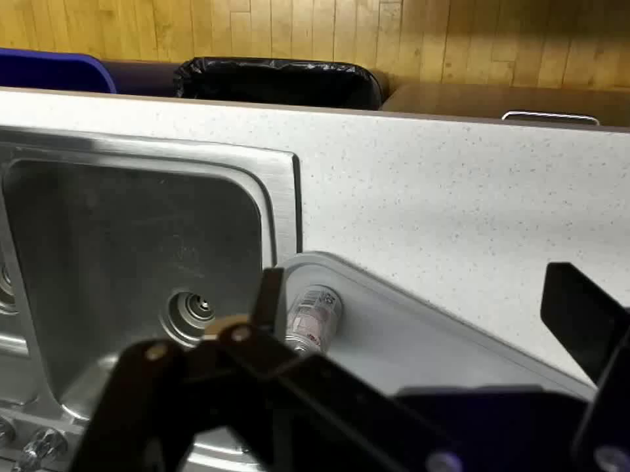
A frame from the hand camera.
Taking the point at (96,131) as the closer one, how much farther is the point at (482,86)?
About 0.694 meters.

How far back from the lens is the point at (277,214)?
About 0.536 meters.

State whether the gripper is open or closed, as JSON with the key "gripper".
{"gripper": "open"}

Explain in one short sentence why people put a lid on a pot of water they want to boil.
A lid traps heat, so the water boils faster.

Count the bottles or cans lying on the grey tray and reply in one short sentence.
There is one bottle or can lying on the tray.

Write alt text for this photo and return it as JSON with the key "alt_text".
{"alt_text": "View from above a kitchen counter with a metal sink, a grey tray holding a cylindrical container, and a dark gripper in the foreground."}

I need the actual distance from the point at (178,206) to the point at (277,214), not the on-screen one.
About 0.245 meters.

